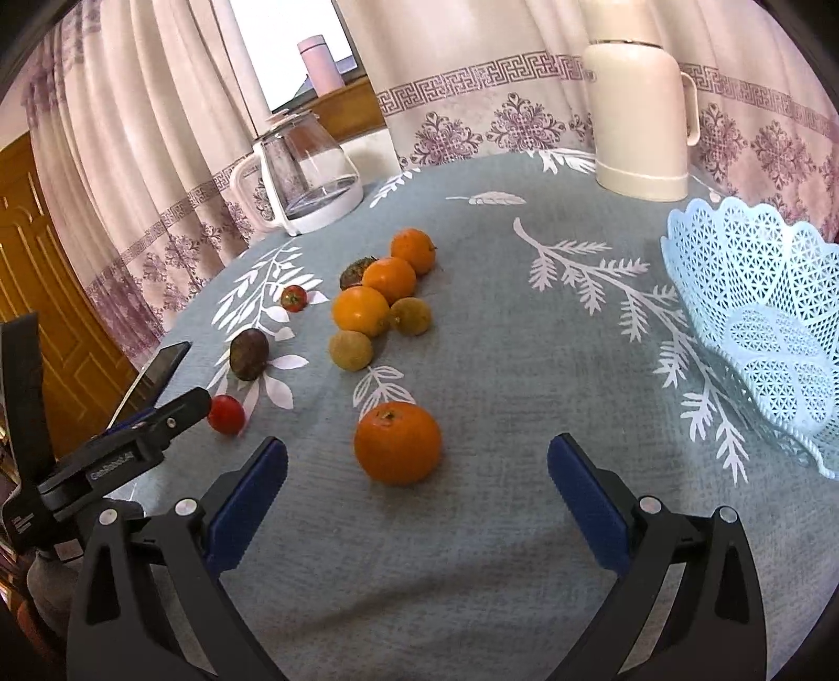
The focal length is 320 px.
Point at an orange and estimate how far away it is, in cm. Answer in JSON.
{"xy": [397, 443], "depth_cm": 12.9}
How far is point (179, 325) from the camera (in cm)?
38.3
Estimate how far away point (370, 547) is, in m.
0.12
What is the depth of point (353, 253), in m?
0.34
